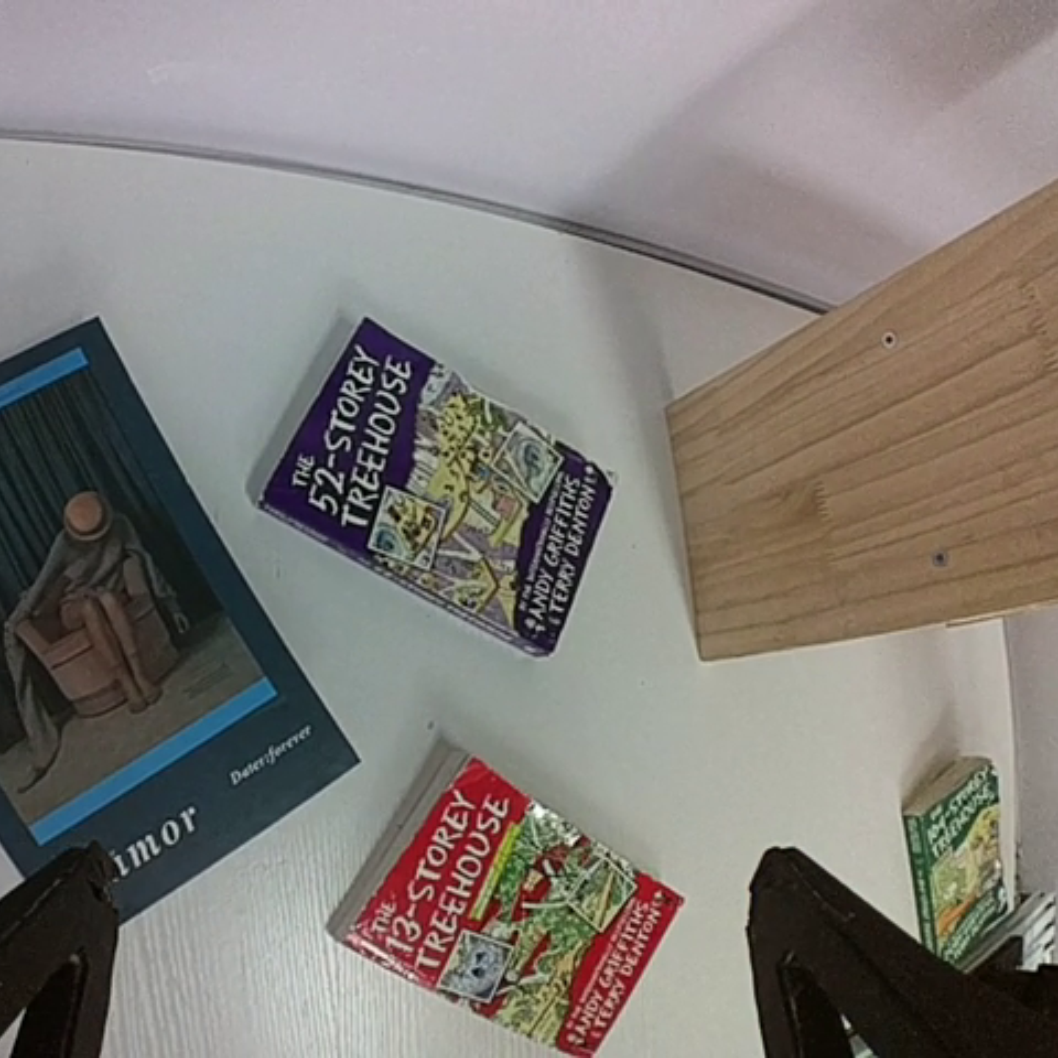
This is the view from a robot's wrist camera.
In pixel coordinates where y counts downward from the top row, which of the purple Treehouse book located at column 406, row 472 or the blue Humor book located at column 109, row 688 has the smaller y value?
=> the purple Treehouse book
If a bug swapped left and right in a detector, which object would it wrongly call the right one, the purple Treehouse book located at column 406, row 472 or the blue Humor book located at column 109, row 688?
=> the blue Humor book
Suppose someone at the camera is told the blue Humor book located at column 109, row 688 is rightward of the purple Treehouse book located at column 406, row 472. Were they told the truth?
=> no
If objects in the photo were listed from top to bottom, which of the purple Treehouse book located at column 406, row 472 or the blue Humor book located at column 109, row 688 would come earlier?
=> the purple Treehouse book
